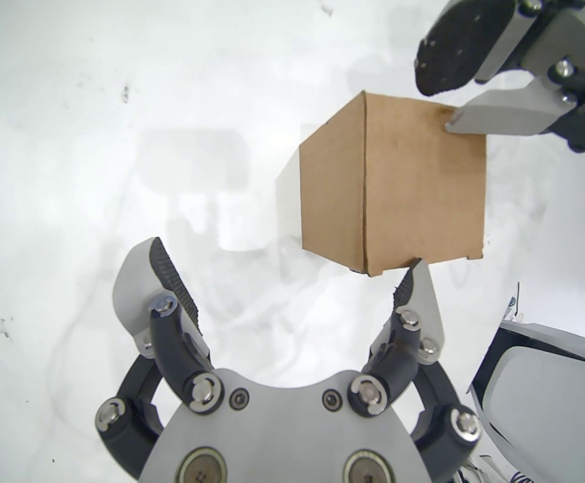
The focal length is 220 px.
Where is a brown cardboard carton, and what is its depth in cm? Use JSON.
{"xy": [393, 182], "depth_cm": 9.9}
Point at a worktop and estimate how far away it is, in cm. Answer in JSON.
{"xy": [92, 138], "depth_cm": 12.7}
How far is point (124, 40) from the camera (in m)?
0.125
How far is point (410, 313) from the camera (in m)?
0.080
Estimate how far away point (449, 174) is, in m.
0.106
